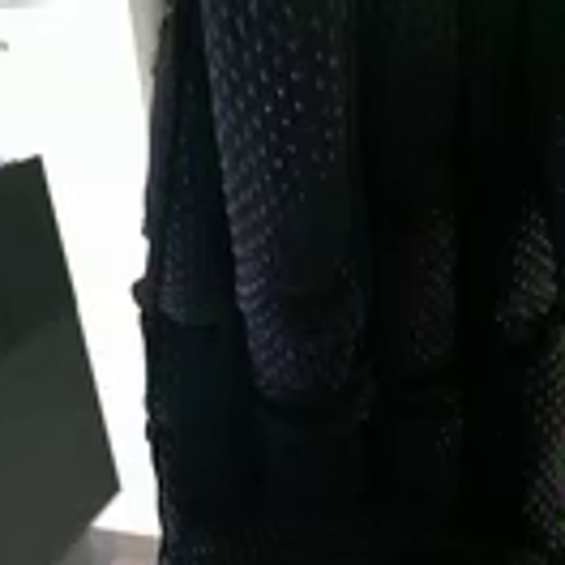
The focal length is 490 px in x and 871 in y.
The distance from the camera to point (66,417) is 82.5cm.
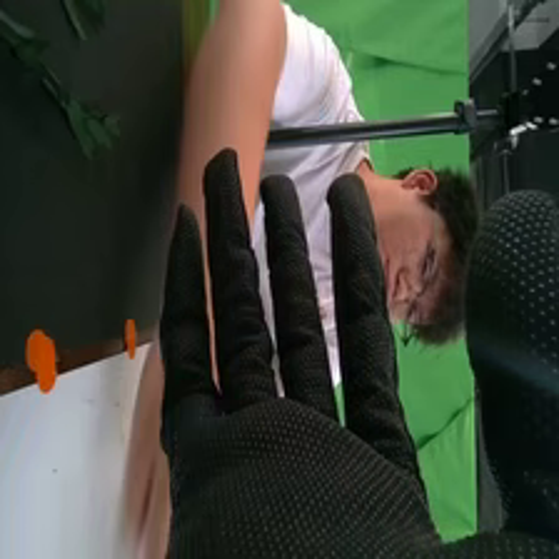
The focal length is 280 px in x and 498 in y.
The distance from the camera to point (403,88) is 153.9cm.
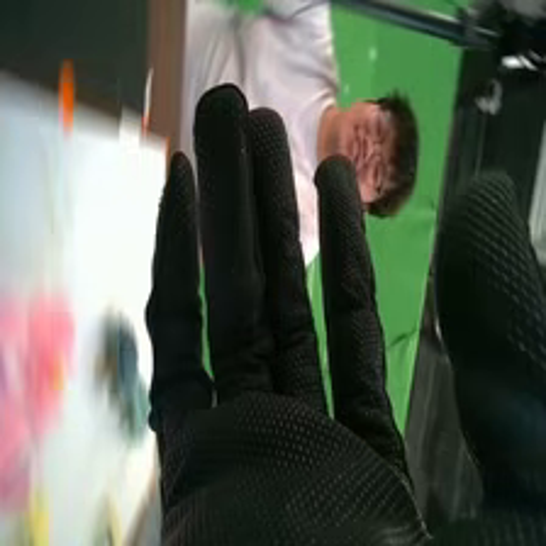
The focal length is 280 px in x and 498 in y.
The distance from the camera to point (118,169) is 26.8cm.
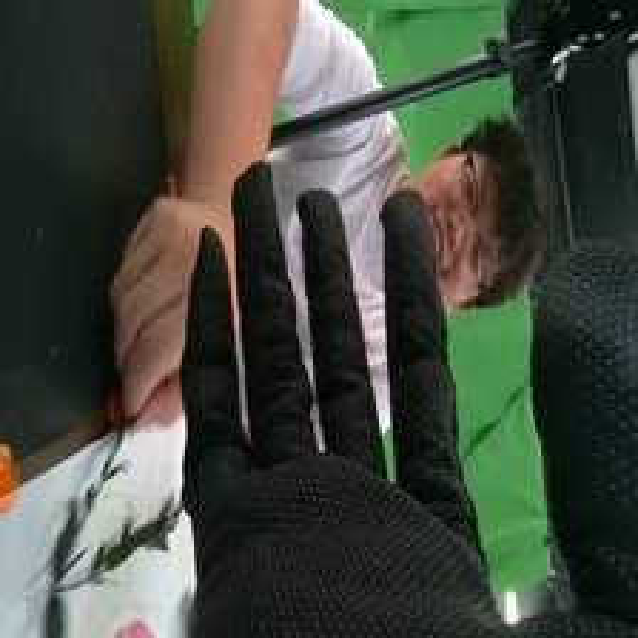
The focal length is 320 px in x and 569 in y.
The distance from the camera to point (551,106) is 306.7cm.
